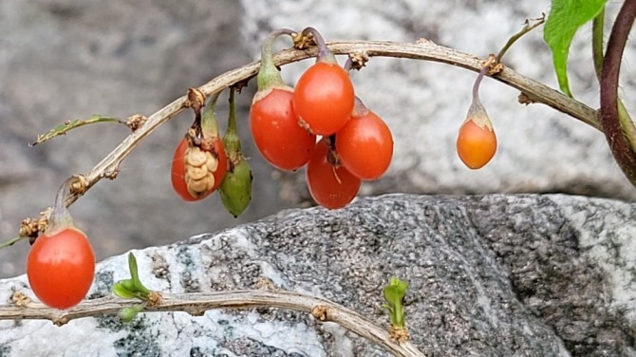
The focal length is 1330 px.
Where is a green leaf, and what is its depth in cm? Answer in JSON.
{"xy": [396, 301], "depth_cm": 23.9}
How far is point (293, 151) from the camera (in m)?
0.225
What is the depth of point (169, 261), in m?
0.295
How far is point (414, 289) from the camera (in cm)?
29.7
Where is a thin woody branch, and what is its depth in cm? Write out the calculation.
Location: (355, 50)
Opposite edges: (66, 198), (594, 111)
Apparent span = √((594 - 66)² + (198 - 111)²) = 535 px
Real span ≈ 9.5 cm
Depth = focal length × real span / apparent span = 1330 × 9.5 / 535 = 23.6 cm
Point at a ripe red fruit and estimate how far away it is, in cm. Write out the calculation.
Location: (279, 129)
Opposite edges: (263, 91), (295, 169)
Apparent span = √((295 - 263)² + (169 - 91)²) = 84 px
Real span ≈ 1.4 cm
Depth = focal length × real span / apparent span = 1330 × 1.4 / 84 = 22.2 cm
